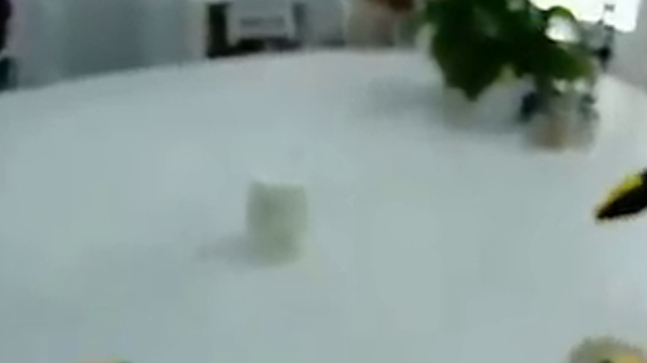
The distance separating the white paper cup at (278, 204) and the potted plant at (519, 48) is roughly 0.58 m.
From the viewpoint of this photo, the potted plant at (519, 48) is 0.75 m away.
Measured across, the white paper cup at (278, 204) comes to 0.06 m.
